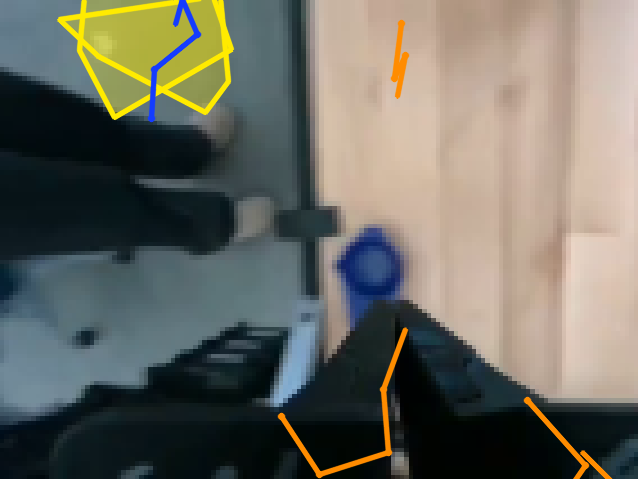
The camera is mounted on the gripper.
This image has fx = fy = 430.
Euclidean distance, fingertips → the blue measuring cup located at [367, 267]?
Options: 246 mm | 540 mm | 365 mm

246 mm

